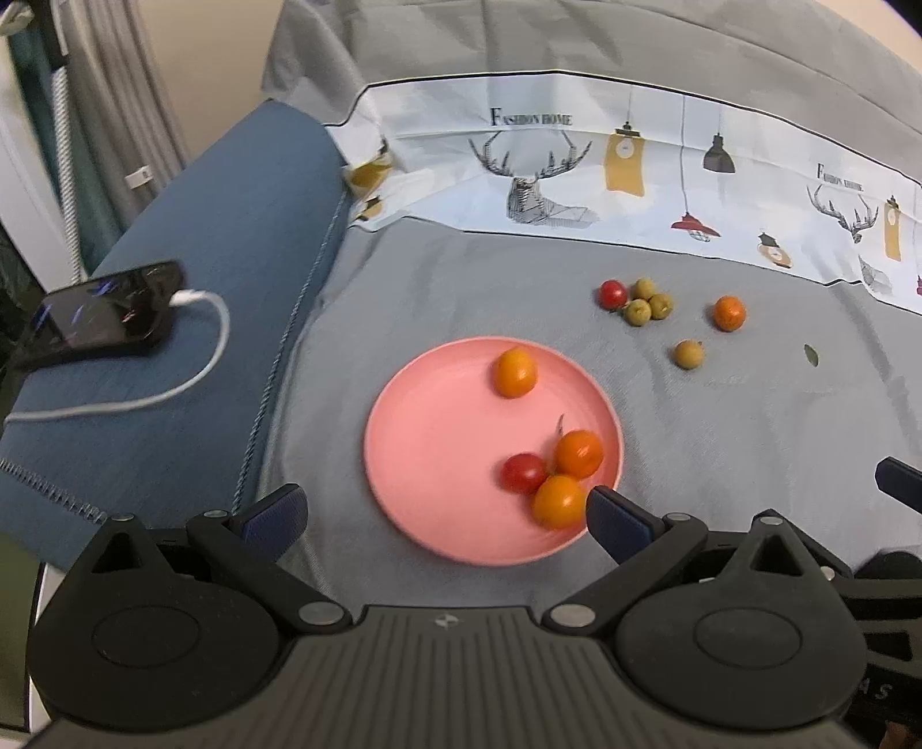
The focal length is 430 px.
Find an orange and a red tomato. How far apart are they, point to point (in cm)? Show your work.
Orange: at (577, 453), depth ≈ 29.8 cm
Red tomato: at (523, 472), depth ≈ 29.8 cm
Gap in the image plane ≈ 4.2 cm
Depth gap = 29.8 − 29.8 = 0.0 cm
Total distance = √(gap in the image plane² + depth gap²) = √(4.2² + 0.0²) = 4.2 cm
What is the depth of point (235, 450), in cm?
28.6
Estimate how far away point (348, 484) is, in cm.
31.8
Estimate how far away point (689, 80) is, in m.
0.45
